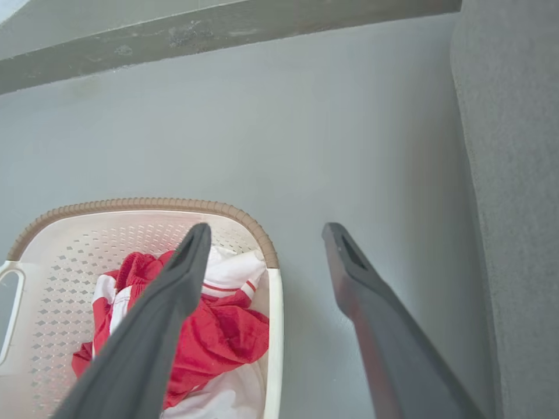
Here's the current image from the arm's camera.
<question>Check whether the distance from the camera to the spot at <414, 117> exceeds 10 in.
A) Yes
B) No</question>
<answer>A</answer>
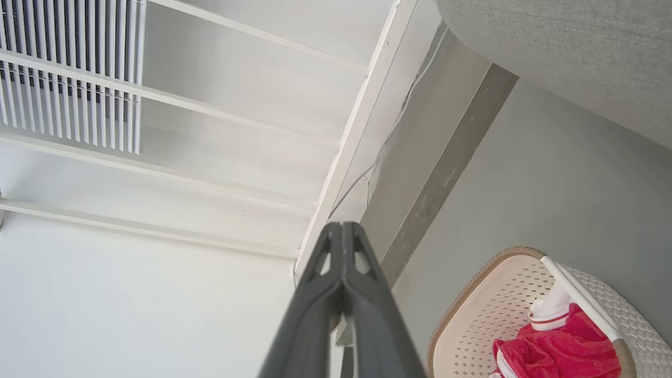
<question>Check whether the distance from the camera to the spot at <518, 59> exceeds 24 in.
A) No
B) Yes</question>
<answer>A</answer>
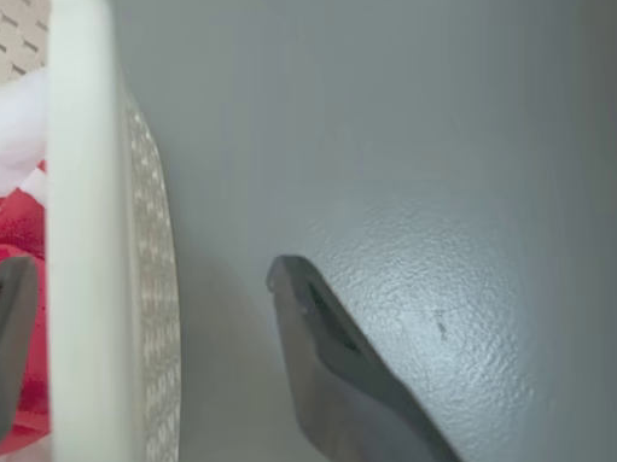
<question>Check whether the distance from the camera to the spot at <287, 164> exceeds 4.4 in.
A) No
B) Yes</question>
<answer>B</answer>
